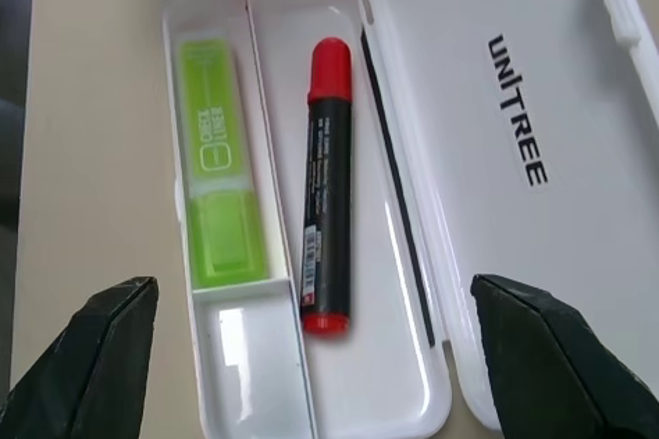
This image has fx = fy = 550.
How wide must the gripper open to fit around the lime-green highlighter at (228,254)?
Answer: 2.5 cm.
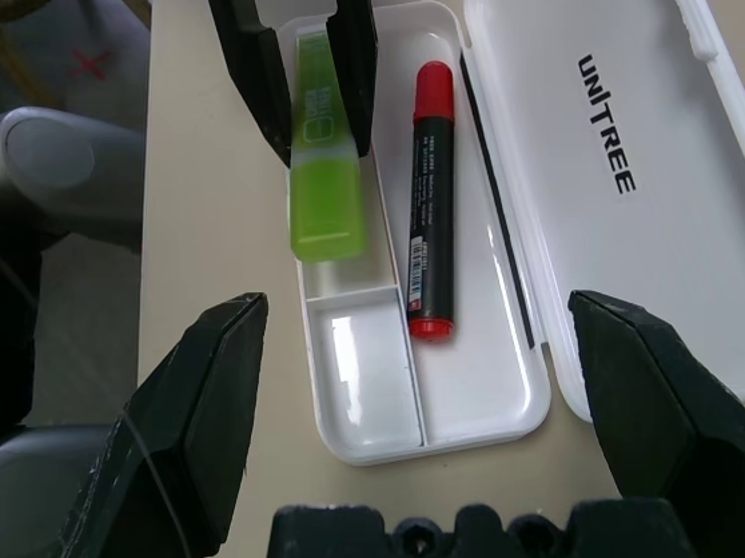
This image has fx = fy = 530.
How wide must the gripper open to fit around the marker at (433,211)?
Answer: 1.7 cm.
